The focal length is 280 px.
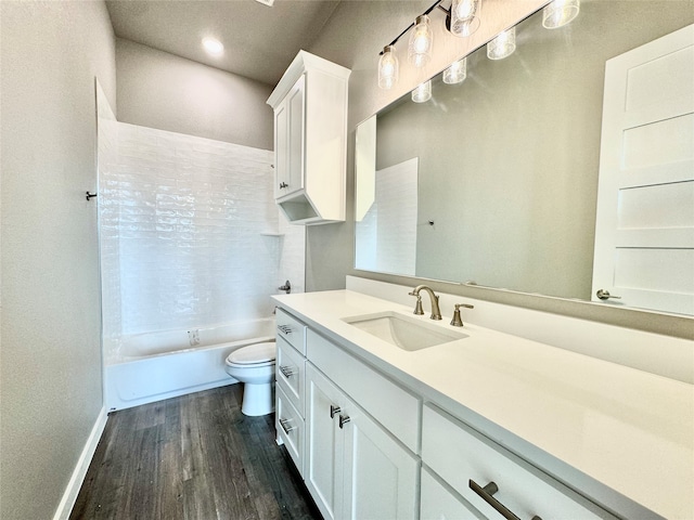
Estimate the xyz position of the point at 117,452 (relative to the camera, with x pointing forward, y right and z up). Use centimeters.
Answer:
(156, -130, -109)

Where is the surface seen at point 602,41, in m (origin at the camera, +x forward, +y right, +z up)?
(0.78, 0.72, 0.62)

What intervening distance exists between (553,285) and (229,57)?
3.01m

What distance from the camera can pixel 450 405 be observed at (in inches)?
21.2

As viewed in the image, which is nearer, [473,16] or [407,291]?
[473,16]

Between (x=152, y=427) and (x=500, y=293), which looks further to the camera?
(x=152, y=427)

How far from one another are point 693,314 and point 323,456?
3.83 feet

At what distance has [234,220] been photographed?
2.82m

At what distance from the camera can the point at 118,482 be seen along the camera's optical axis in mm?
1356

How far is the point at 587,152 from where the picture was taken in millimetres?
807

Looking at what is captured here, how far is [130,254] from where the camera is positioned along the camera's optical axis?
2365 millimetres

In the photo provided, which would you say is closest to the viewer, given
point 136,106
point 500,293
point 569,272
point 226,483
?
point 569,272

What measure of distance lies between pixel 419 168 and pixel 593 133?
27.3 inches

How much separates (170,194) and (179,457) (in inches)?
81.3

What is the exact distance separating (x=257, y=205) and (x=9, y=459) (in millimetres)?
2417

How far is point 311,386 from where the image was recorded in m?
1.13

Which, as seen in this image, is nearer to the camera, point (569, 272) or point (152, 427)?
point (569, 272)

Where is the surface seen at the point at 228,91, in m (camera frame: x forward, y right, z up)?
(2.70, -1.16, 1.65)

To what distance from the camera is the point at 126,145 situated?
2.32 meters

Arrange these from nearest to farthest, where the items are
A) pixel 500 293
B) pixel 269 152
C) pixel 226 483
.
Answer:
pixel 500 293, pixel 226 483, pixel 269 152

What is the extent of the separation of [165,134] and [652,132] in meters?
3.07

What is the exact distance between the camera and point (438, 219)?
1291mm

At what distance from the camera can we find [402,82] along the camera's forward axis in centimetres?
143
